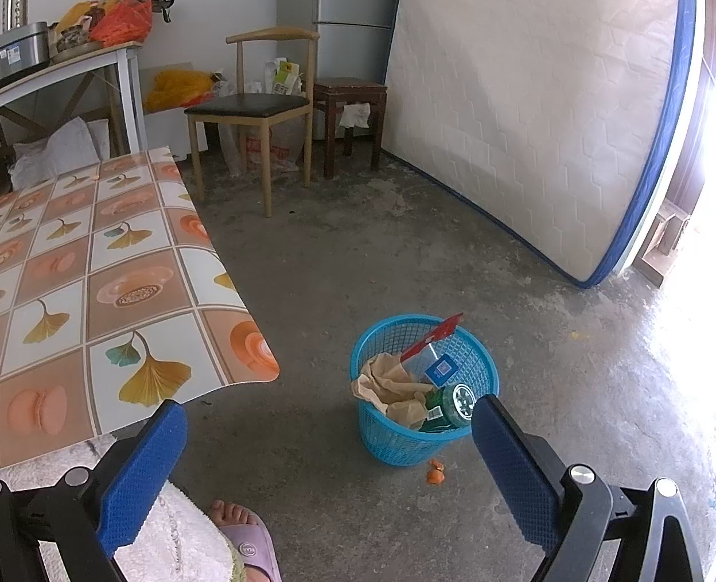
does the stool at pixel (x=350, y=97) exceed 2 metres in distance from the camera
no

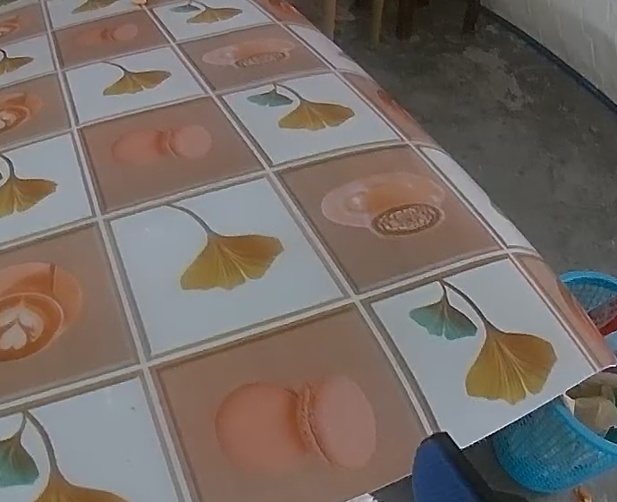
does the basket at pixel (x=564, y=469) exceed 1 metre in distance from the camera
no

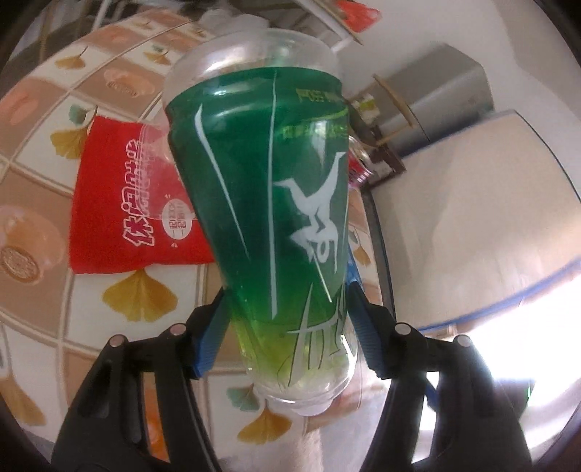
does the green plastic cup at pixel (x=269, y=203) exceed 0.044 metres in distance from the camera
yes

